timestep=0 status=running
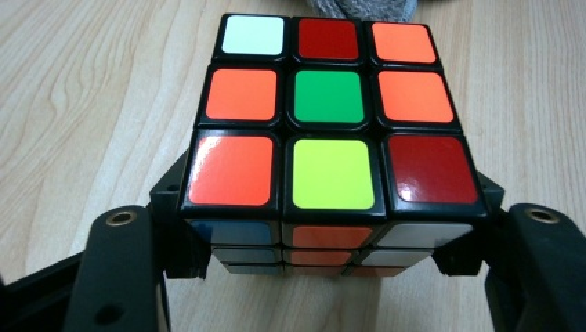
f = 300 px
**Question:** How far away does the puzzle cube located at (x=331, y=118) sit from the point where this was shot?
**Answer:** approximately 2.8 inches

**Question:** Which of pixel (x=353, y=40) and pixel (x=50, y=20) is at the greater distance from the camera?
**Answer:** pixel (x=50, y=20)

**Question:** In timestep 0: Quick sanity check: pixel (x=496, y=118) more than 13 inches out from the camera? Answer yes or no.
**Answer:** no

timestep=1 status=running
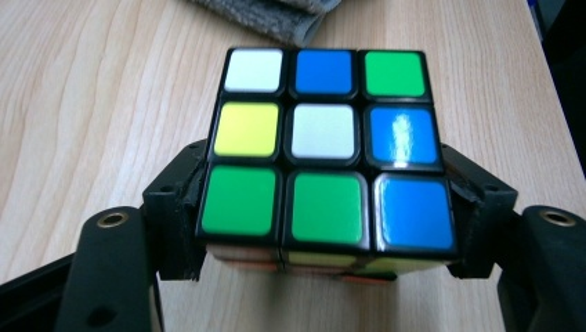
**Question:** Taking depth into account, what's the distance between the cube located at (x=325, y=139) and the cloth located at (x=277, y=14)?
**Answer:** approximately 3.9 inches

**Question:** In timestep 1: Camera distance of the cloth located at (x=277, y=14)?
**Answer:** approximately 5.7 inches

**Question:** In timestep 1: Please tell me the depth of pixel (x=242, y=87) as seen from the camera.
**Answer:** approximately 3.2 inches

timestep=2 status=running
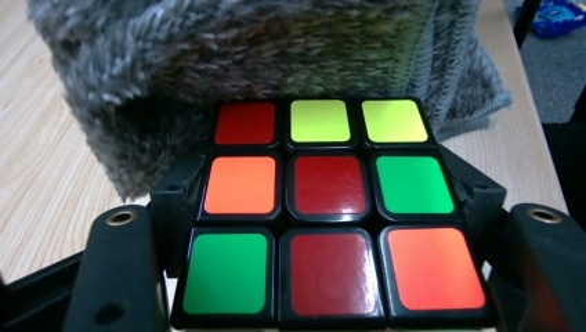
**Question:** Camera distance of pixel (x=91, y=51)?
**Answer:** approximately 3.3 inches

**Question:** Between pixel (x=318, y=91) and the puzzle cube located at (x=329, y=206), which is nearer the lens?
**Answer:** the puzzle cube located at (x=329, y=206)

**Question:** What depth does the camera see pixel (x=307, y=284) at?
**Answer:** approximately 2.4 inches

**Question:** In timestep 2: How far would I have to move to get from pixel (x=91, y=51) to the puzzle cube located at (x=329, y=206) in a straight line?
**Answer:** approximately 3.1 inches

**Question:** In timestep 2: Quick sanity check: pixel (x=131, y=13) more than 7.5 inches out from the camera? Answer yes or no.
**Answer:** no

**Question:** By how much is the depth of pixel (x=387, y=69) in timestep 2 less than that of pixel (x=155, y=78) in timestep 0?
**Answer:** 2.3 inches

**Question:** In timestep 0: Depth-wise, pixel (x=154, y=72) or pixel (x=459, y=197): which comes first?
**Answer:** pixel (x=459, y=197)

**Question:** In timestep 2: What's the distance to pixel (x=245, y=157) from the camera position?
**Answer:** approximately 3.2 inches

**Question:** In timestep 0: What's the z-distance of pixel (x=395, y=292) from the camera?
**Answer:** approximately 4.4 inches

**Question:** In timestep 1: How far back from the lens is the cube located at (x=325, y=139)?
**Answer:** approximately 2.9 inches

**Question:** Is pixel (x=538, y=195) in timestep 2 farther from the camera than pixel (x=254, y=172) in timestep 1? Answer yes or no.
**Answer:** yes

